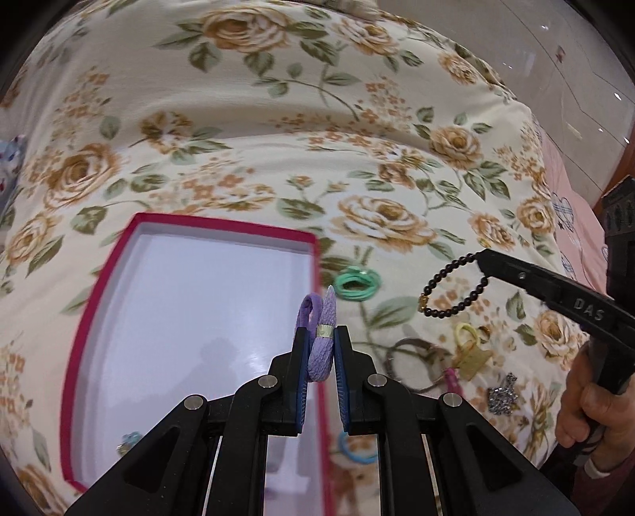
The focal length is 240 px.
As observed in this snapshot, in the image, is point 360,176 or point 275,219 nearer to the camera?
point 275,219

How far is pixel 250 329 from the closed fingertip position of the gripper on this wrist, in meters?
0.097

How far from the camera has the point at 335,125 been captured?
1.440 ft

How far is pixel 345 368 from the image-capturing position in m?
0.087

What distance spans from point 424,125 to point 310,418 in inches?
24.72

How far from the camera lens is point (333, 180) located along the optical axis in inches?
14.78

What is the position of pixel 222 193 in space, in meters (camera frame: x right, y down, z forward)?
(-0.139, -0.109, 0.310)

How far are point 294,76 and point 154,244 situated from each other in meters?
0.385

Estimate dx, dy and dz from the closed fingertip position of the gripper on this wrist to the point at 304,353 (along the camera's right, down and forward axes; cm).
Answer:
(-0.7, -0.1, -3.2)

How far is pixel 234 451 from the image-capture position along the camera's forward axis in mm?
47

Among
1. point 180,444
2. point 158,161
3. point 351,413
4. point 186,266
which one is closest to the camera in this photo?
point 180,444

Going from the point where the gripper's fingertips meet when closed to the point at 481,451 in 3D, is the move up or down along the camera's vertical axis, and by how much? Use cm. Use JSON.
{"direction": "down", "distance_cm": 1.8}

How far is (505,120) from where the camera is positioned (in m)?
0.480

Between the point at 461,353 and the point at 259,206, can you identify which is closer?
the point at 461,353

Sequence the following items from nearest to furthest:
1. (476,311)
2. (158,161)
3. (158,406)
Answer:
1. (158,406)
2. (476,311)
3. (158,161)

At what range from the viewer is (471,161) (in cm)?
53.2

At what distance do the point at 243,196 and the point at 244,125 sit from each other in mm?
182

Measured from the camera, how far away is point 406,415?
6.1 cm

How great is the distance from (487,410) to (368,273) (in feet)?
0.684

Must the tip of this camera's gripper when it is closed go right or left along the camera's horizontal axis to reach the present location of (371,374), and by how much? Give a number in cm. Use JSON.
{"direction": "right", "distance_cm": 1.9}

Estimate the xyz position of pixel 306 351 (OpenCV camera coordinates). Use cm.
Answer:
(-0.7, 3.5, 10.2)

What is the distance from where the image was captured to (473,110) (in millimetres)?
485

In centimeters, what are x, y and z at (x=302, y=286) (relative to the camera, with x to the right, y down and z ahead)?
(-1.9, 1.5, 24.6)

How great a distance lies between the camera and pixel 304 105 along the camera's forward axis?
0.387 meters

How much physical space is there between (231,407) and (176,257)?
212 millimetres

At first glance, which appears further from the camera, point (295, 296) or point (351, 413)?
point (295, 296)

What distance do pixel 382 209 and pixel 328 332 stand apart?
279mm
